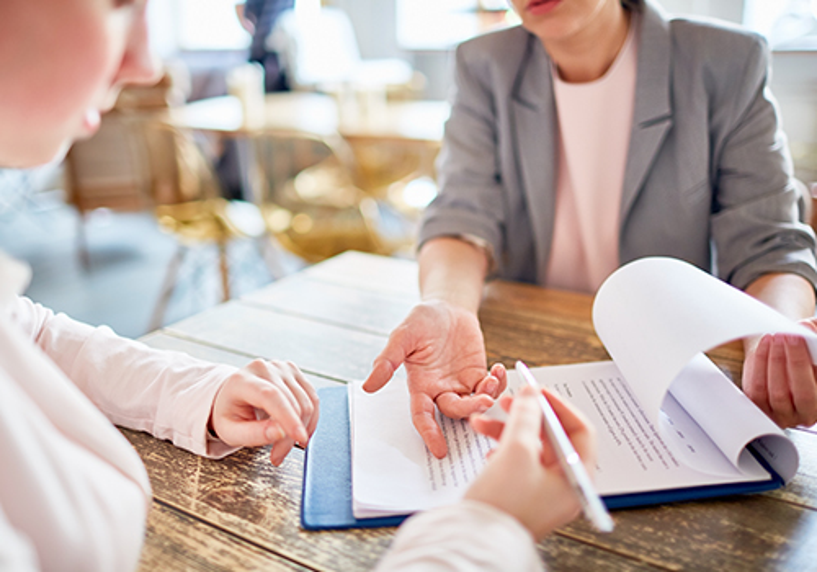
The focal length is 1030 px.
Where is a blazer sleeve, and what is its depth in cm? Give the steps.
Pixel: (469, 160)
Opposite edges: (468, 236), (473, 44)
Apparent size = √((473 - 468)² + (236 - 44)²) = 192 px
Real size ≈ 22.0 cm
Distance = focal length · real size / apparent size = 1030 · 22.0 / 192 = 118.0 cm
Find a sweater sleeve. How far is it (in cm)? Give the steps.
Pixel: (131, 378)
Opposite edges: (13, 312), (234, 448)
Apparent size = √((234 - 13)² + (448 - 312)²) = 259 px
Real size ≈ 19.5 cm
Distance = focal length · real size / apparent size = 1030 · 19.5 / 259 = 77.5 cm
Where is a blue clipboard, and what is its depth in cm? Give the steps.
Pixel: (337, 476)
Opposite edges: (304, 469), (781, 486)
Apparent size = √((781 - 304)² + (486 - 469)²) = 477 px
Real size ≈ 32.9 cm
Distance = focal length · real size / apparent size = 1030 · 32.9 / 477 = 71.0 cm
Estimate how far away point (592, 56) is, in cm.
114.0
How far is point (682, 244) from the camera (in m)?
1.146
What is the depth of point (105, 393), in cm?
77.7
